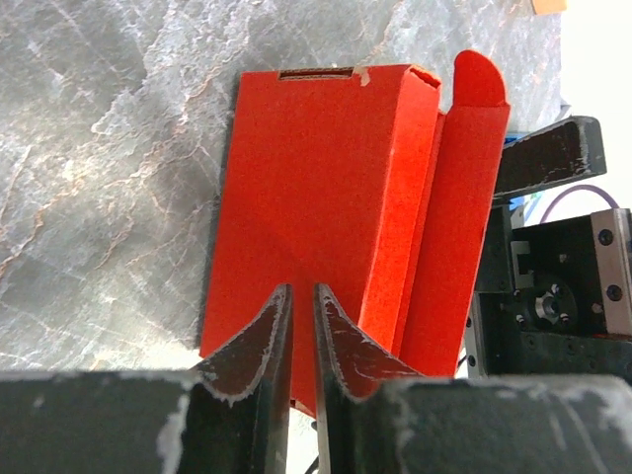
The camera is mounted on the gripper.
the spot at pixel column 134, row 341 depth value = 17 cm
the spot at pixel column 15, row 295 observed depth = 14 cm
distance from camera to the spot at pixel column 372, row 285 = 15 cm
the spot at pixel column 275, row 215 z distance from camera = 17 cm
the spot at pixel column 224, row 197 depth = 19 cm
